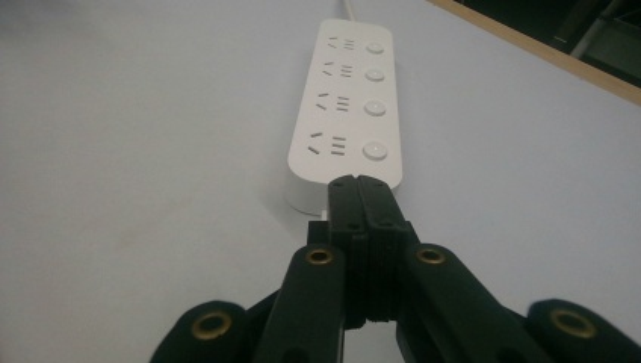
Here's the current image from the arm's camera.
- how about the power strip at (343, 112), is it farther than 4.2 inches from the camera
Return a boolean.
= true
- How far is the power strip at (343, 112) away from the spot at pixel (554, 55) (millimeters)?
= 316
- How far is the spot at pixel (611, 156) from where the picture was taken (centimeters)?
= 27.1
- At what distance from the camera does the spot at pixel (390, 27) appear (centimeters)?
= 37.3
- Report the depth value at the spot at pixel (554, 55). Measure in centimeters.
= 37.4
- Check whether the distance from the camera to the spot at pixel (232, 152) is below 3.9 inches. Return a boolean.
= false
